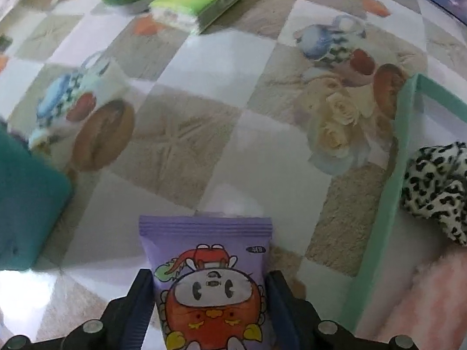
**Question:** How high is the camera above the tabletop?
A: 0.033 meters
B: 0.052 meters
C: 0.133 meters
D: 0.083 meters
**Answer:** C: 0.133 meters

